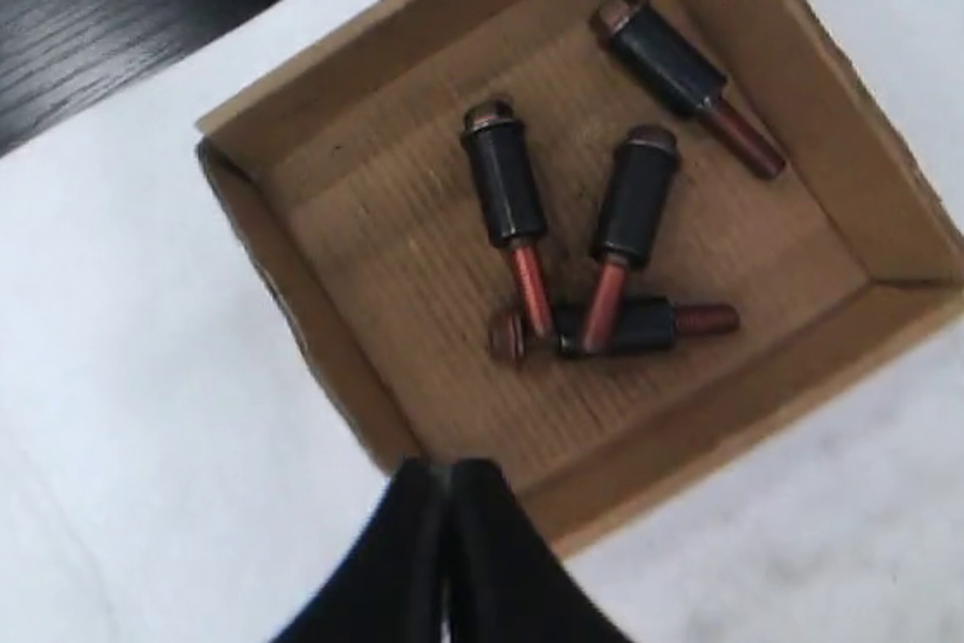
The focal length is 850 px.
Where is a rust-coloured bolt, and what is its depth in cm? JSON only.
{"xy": [671, 69], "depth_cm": 24.8}
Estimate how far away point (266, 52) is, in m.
0.265
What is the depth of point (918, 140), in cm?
26.4
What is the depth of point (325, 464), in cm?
26.3
